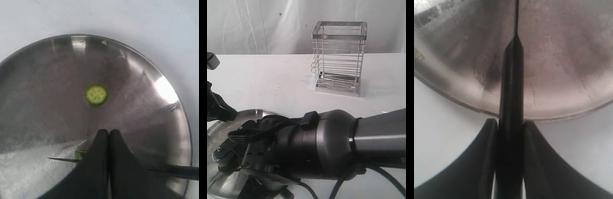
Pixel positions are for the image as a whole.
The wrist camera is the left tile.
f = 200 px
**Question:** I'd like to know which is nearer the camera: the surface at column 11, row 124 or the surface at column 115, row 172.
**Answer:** surface at column 115, row 172

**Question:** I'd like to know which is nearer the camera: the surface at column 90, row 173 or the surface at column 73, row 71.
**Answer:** surface at column 90, row 173

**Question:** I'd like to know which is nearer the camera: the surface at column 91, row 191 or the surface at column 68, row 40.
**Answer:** surface at column 91, row 191

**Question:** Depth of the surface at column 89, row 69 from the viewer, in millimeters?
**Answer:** 264

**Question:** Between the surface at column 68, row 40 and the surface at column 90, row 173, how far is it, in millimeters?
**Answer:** 210

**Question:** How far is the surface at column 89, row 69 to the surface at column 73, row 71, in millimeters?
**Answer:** 21

